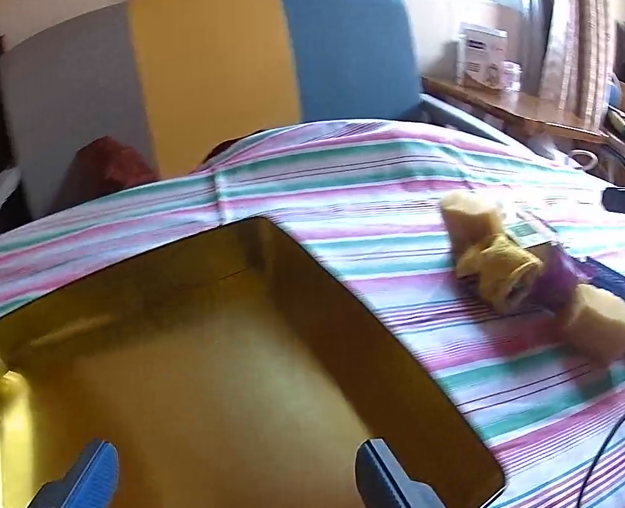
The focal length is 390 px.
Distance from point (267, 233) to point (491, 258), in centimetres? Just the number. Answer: 19.4
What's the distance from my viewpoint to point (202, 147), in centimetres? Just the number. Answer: 94.2
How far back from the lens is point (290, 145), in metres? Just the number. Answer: 0.557
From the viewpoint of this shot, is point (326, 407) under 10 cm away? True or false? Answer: False.
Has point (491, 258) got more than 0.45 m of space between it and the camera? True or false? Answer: False.
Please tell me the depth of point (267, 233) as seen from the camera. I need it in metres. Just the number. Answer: 0.328
